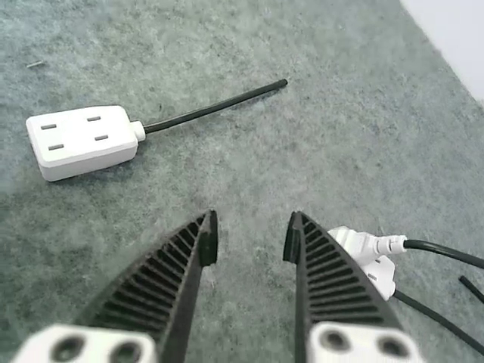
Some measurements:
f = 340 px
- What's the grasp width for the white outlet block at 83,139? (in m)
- approximately 0.034 m
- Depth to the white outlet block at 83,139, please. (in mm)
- approximately 180 mm
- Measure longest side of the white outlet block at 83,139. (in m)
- approximately 0.058 m
